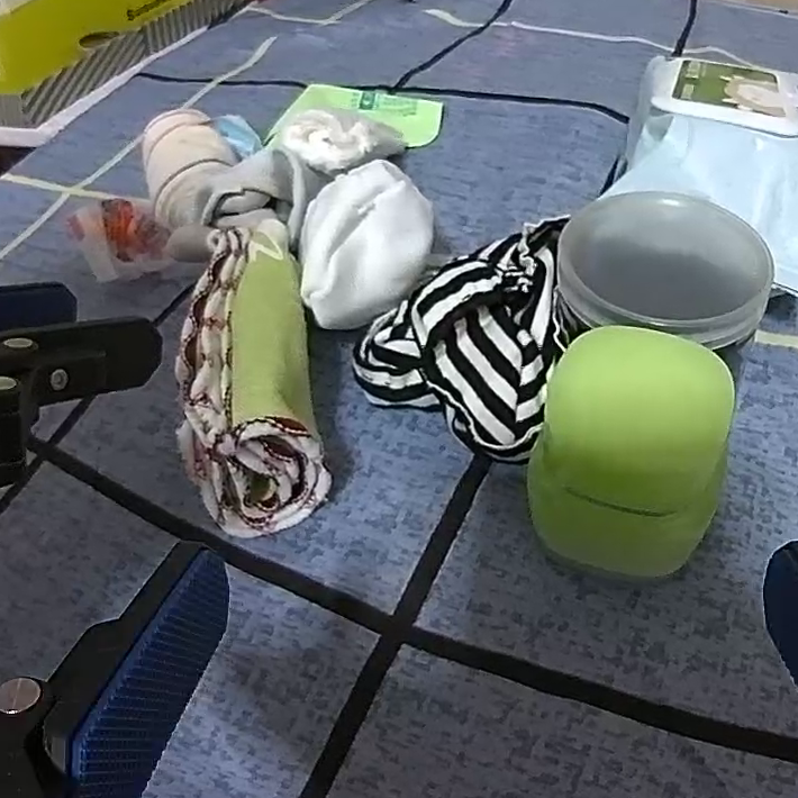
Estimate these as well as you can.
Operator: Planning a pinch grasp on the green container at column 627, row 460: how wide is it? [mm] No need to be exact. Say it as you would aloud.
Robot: forty-six millimetres
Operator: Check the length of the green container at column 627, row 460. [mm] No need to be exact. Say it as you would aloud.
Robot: sixty-eight millimetres
